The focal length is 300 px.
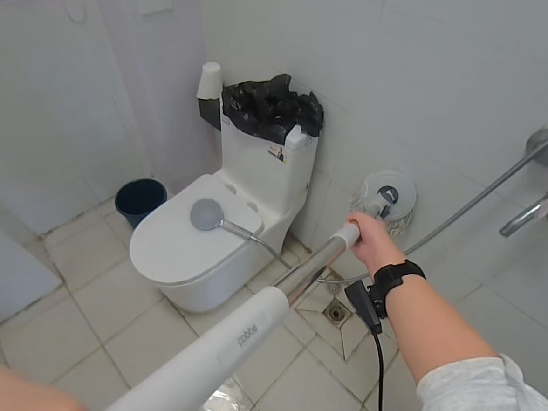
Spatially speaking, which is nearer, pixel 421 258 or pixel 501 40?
pixel 501 40

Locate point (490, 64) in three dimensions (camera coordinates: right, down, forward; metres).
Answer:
(0.476, -0.309, 0.660)

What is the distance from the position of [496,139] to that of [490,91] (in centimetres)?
10.9

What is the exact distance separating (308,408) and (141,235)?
911 millimetres

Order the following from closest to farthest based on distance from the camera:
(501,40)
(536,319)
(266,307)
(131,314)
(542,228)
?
1. (266,307)
2. (501,40)
3. (542,228)
4. (536,319)
5. (131,314)

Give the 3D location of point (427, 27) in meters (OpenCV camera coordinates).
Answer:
(0.360, -0.418, 0.706)

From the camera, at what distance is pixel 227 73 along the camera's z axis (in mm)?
1206

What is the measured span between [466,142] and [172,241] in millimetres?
1004

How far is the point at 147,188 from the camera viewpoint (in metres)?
1.407

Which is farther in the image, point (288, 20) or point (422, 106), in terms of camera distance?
point (288, 20)

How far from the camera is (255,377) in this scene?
1.217 m

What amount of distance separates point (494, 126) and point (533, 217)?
217mm

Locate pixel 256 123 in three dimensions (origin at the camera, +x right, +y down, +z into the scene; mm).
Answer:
(-58, -272, 994)

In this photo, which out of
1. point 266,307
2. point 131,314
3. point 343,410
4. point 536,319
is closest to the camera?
point 266,307

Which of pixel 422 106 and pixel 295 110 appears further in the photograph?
pixel 295 110

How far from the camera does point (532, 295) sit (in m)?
0.837

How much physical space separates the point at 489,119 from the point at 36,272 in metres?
1.714

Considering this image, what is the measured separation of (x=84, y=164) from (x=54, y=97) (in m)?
0.339

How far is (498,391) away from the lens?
0.234 meters

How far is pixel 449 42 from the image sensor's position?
0.697m

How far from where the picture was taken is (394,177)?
0.911 metres

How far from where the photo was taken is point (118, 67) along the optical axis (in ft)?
4.160

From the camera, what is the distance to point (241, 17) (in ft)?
3.471
